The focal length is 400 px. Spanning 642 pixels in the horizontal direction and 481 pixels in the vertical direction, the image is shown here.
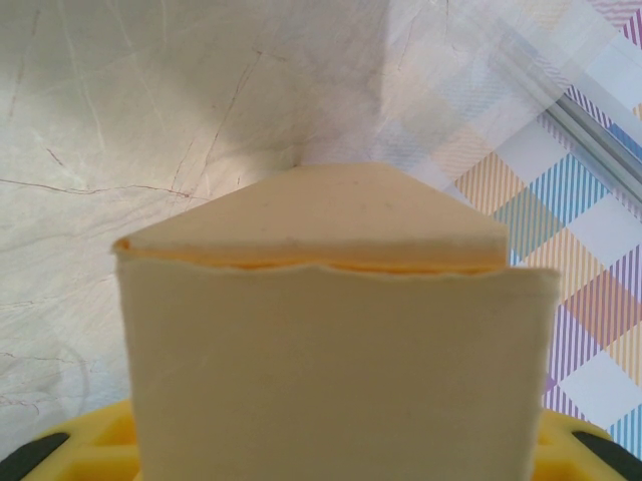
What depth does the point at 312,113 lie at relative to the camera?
5.87 inches

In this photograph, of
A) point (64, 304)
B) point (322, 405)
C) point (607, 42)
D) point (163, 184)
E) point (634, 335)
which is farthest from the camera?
point (634, 335)

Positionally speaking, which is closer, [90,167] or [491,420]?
[491,420]

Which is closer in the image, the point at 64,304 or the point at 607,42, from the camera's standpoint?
the point at 64,304

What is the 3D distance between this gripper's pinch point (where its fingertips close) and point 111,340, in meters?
0.163

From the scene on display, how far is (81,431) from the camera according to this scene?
62mm

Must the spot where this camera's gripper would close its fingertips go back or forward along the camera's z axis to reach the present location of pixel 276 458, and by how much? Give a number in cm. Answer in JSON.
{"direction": "back", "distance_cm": 4.4}

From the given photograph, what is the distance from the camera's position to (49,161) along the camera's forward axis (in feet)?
0.293

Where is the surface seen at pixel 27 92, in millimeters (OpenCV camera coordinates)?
(-54, -28, 73)

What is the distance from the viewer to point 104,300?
0.165 m

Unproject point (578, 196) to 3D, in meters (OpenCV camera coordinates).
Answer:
(0.429, -0.073, 0.636)

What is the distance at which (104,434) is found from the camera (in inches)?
2.42

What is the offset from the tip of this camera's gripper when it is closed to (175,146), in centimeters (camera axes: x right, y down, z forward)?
(-4.1, -6.3, 2.1)

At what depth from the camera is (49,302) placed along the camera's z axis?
138mm

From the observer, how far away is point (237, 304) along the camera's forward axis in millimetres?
48

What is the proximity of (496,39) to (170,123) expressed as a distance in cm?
18.8

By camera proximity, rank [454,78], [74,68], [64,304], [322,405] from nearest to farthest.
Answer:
[322,405]
[74,68]
[64,304]
[454,78]

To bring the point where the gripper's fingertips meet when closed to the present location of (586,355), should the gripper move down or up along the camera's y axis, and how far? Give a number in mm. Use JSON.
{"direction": "down", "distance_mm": 140}

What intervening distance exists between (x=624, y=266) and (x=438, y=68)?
60.7cm

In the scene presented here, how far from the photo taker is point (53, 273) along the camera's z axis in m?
0.125

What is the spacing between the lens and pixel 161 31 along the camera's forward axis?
80 mm

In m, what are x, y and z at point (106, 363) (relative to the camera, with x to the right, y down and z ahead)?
(-0.127, 0.074, 0.239)

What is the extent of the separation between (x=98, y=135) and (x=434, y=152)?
0.989ft

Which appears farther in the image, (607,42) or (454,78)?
(607,42)

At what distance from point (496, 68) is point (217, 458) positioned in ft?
0.916

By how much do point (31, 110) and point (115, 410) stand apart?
0.059 metres

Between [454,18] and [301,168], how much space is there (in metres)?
0.088
